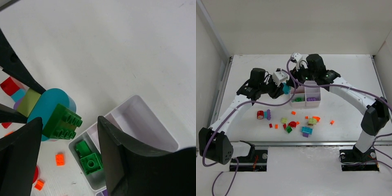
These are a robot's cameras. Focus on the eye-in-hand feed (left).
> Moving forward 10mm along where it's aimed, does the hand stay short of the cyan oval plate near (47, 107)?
Yes
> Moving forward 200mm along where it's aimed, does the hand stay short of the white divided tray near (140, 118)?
No
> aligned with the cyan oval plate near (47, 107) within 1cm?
No
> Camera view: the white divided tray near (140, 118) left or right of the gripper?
Right
